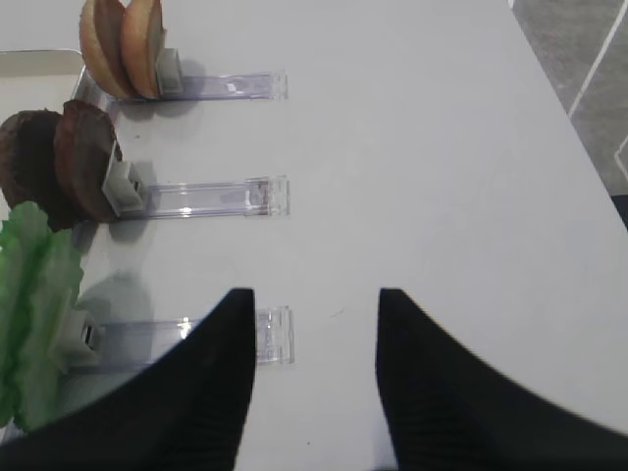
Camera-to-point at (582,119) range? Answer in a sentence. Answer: The point at (582,119) lies at roughly 63.4 in from the camera.
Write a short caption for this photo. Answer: Burger ingredients lined up beside a robot gripper
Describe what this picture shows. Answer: Two black gripper fingers reach over a white table where bun-like pieces, brown patties and green lettuce-like pieces stand in rows on clear rails at the left.
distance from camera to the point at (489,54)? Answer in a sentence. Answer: Looking through the camera, the point at (489,54) is about 20.2 in away.
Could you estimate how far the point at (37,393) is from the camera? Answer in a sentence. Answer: The point at (37,393) lies at roughly 9.2 in from the camera.
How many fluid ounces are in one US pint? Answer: 16 US fluid ounces
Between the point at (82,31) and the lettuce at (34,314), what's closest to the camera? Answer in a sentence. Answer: Measured from the camera, the closer of the point at (82,31) and the lettuce at (34,314) is the lettuce at (34,314).
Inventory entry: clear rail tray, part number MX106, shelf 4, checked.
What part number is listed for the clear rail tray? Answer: MX106
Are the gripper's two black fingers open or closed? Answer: The two fingers are open, with a gap between them.
